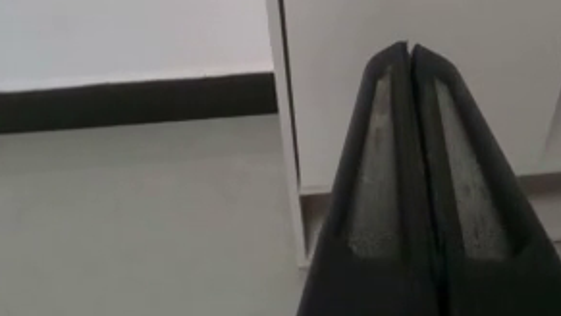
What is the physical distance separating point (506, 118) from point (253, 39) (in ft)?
1.291

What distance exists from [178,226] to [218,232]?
5.4 centimetres

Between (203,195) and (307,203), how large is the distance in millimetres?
194

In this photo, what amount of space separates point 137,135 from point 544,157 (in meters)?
0.570

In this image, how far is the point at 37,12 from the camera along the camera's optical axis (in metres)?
0.844

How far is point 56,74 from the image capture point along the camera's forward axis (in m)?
0.912

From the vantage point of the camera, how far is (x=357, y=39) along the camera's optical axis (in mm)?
542

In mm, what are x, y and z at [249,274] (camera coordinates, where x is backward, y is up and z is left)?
(-807, -143, 35)

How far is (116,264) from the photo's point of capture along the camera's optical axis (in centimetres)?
83.2

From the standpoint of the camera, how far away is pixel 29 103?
3.054 feet

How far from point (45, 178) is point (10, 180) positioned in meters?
0.047

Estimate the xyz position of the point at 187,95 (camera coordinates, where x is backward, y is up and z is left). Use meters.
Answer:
(-0.933, 0.092, 0.132)

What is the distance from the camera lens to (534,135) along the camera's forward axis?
0.648 meters

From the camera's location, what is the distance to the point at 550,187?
2.681 feet

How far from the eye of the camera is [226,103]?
942 mm

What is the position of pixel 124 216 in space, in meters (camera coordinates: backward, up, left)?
(-0.873, -0.076, 0.203)

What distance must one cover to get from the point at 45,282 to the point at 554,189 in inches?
26.05

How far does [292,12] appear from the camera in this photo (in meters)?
0.517
